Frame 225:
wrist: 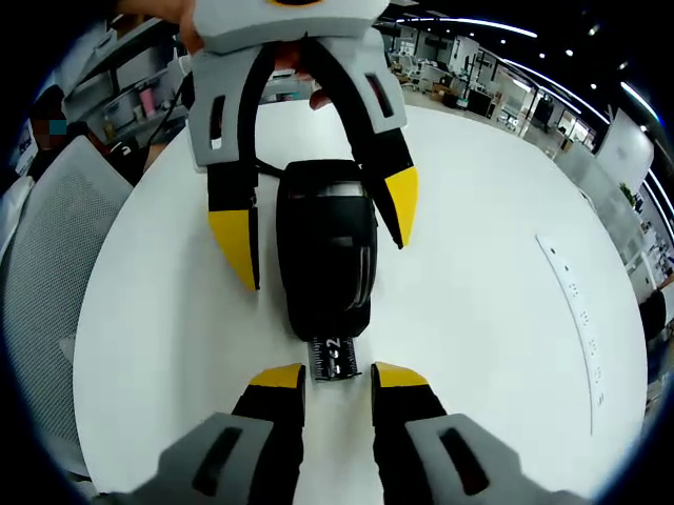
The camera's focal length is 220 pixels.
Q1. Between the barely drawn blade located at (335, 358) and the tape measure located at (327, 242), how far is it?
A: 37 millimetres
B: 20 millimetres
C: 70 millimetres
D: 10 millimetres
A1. C

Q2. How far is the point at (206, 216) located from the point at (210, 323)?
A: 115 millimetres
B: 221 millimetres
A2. A

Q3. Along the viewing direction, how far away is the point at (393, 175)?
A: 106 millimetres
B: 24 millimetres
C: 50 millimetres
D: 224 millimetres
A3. A

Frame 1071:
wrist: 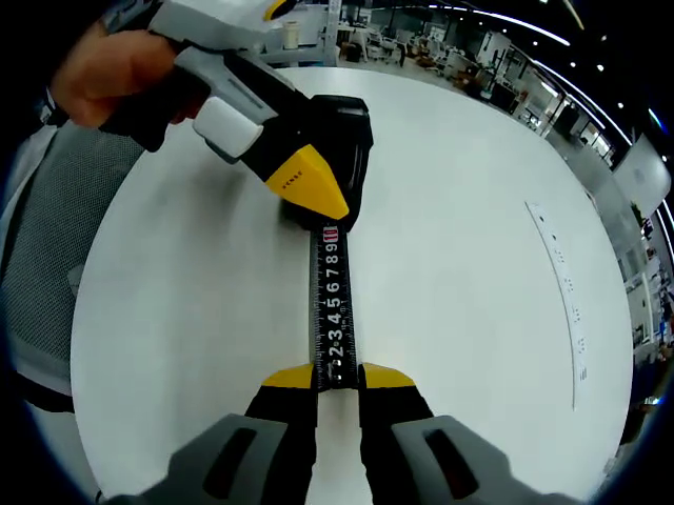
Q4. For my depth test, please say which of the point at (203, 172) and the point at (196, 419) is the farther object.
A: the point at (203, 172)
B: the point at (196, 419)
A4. A

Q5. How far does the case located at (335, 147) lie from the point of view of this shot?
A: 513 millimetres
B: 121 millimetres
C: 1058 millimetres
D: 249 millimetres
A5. B

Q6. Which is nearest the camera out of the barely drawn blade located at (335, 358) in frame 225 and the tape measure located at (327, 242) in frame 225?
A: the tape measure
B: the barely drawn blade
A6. A

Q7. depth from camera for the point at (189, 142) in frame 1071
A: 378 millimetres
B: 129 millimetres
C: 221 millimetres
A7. C

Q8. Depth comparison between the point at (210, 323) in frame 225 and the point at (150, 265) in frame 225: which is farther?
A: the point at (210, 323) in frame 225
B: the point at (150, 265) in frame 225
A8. B

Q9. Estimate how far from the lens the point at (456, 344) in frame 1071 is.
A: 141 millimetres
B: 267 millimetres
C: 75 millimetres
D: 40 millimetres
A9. A

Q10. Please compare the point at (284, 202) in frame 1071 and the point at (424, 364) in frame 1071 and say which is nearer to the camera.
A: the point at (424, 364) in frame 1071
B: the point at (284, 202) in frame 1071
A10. A

